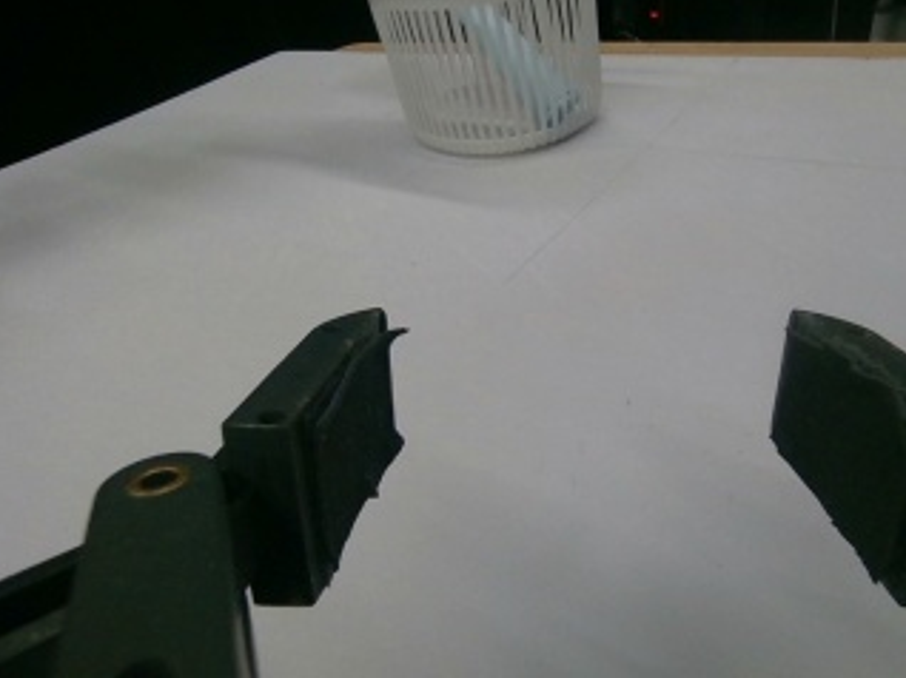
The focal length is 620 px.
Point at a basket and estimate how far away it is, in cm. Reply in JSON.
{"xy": [491, 52], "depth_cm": 31.0}
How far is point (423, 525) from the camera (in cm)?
17.0
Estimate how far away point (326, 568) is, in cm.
7.6
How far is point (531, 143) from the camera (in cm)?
34.6
